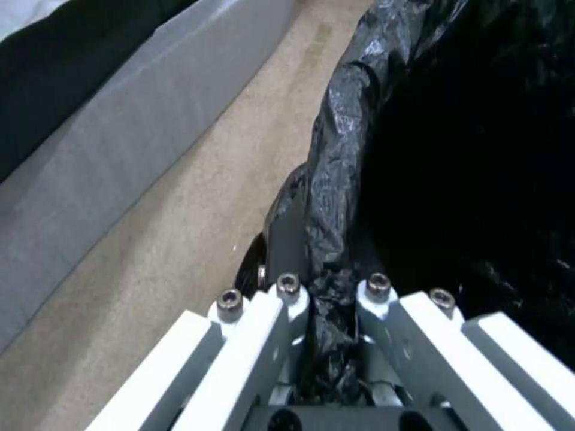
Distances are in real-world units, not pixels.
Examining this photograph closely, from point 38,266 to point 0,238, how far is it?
0.221ft

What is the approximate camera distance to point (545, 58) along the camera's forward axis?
0.156m

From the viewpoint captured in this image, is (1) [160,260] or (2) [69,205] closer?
(2) [69,205]

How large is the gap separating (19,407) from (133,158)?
0.300m

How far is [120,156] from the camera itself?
18.45 inches

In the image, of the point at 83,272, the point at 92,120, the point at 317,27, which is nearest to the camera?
the point at 92,120

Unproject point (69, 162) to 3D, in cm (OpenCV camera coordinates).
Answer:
(-29.9, -5.4, 39.7)

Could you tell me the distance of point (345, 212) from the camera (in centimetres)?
10.6

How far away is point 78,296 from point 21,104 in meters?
0.242

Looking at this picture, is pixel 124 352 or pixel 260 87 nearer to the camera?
pixel 124 352

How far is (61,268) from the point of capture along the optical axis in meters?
0.447

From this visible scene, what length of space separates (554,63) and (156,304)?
0.487 m

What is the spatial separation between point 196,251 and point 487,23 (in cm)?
45.4

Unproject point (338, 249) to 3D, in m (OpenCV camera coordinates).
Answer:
(0.018, 0.009, 0.102)

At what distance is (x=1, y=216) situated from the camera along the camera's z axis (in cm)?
34.5

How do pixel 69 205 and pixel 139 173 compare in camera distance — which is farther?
pixel 139 173

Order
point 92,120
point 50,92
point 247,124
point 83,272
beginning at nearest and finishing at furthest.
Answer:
point 50,92
point 92,120
point 83,272
point 247,124

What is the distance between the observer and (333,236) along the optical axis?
104mm

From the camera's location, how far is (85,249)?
0.477 metres

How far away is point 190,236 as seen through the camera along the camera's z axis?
516 mm

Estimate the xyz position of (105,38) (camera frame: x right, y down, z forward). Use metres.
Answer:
(-0.237, -0.174, 0.378)

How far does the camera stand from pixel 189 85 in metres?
0.542

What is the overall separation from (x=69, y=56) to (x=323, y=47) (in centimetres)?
64.1
